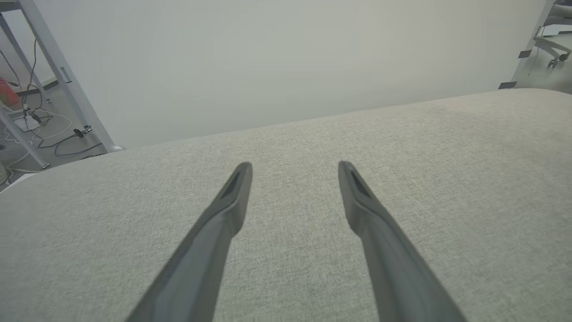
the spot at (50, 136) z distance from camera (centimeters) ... 127.2
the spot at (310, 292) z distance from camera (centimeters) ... 14.4
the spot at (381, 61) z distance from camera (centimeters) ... 54.4
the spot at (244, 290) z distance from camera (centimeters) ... 14.9
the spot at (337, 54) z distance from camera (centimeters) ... 52.0
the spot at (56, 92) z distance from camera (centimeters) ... 202.0
